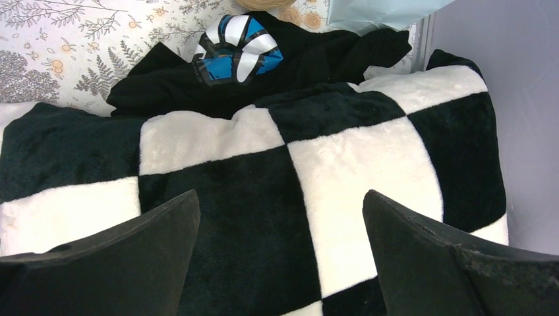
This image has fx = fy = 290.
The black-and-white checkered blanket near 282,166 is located 5.0 inches from the end effector's fingertips.
